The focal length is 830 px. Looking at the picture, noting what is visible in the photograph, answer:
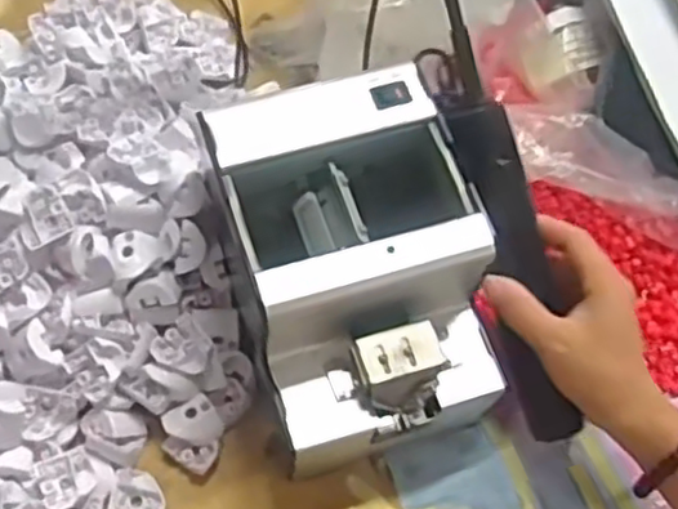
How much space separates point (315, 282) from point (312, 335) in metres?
0.061

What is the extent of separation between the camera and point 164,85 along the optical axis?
55.1 centimetres

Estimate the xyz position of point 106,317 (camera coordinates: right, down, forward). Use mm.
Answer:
(-138, 37, 484)

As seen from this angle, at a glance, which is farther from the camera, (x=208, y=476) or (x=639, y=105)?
(x=639, y=105)

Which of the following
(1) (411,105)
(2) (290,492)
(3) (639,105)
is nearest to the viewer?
(1) (411,105)

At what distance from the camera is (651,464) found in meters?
0.470

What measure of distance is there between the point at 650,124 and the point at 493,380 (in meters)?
0.241

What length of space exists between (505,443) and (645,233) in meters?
0.181

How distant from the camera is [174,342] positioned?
498 mm

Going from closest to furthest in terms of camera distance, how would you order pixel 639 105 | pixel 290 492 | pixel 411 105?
pixel 411 105
pixel 290 492
pixel 639 105

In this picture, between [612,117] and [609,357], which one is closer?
[609,357]

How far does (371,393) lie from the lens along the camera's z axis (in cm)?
44.4

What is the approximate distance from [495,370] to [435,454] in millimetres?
96

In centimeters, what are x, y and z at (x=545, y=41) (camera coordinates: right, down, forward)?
(13.9, -14.3, 58.0)

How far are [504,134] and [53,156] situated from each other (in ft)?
0.907

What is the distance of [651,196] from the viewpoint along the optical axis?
0.574 m

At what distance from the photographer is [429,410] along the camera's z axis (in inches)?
18.23

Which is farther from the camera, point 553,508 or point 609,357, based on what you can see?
point 553,508

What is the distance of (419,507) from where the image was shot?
20.42 inches

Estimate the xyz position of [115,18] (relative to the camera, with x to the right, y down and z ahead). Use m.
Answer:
(-0.171, -0.180, 0.637)

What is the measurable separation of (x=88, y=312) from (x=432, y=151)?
21.9 cm

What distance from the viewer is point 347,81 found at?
47.4cm

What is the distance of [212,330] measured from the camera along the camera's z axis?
0.511 meters
